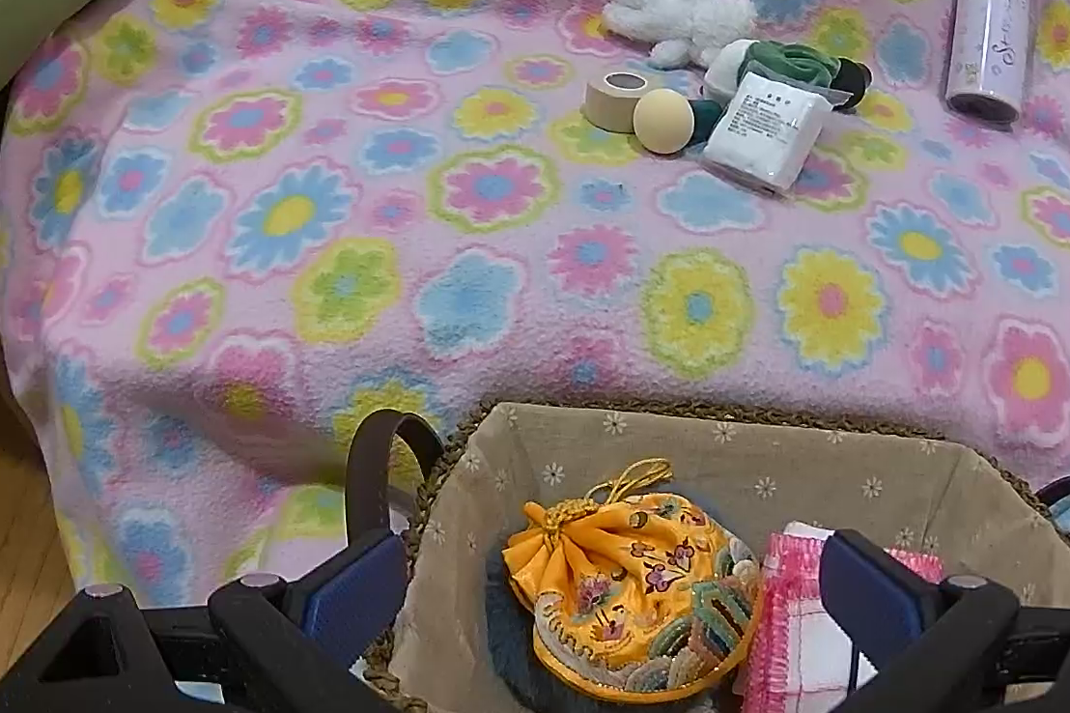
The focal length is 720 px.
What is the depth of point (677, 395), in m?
0.301
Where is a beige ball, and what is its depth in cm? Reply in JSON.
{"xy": [662, 122], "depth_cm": 39.1}
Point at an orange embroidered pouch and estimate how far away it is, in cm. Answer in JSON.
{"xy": [641, 598], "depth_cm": 21.6}
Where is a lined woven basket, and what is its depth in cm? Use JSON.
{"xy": [757, 472], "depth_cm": 30.3}
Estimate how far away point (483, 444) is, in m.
0.273
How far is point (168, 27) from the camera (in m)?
0.390
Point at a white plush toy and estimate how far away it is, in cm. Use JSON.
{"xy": [685, 14], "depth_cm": 47.2}
